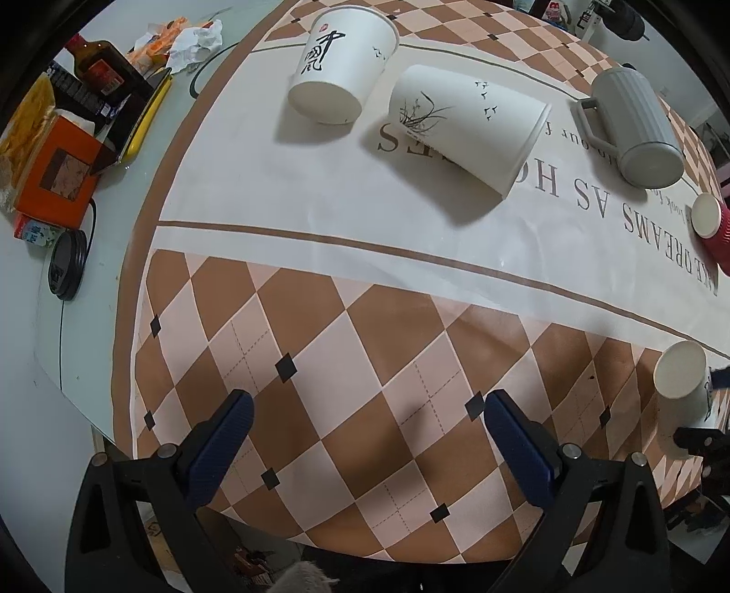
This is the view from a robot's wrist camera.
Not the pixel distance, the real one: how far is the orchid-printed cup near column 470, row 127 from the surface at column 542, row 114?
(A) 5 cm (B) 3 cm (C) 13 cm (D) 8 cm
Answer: (A) 5 cm
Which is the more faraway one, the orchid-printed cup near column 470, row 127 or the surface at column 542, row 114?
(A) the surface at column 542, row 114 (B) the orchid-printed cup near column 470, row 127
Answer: (B) the orchid-printed cup near column 470, row 127
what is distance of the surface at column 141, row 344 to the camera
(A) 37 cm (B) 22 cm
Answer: (B) 22 cm
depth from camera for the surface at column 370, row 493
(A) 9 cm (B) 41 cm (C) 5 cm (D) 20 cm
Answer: (D) 20 cm
